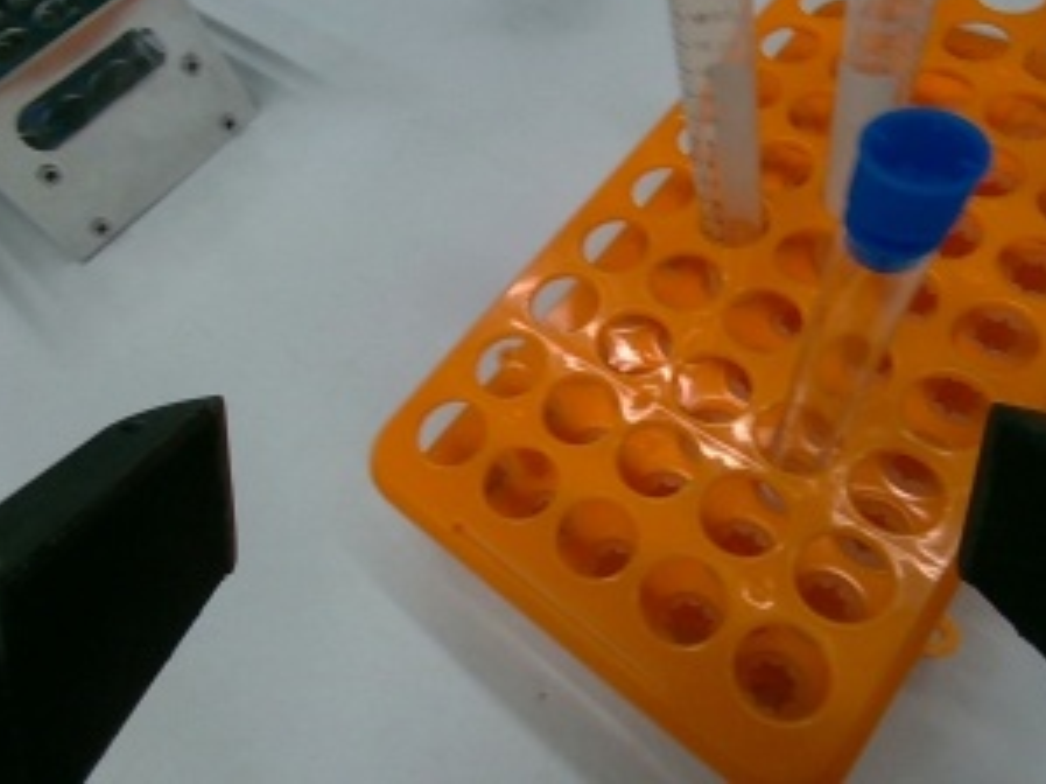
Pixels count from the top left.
In which direction, left or right, would the orange rack seen at (743, 582) travel across the frame if it were brought toward the middle?
left
Taking min over x of the image's centre point and the blue cap seen at (921, 148), which would be picked, the object or the centre?
the centre
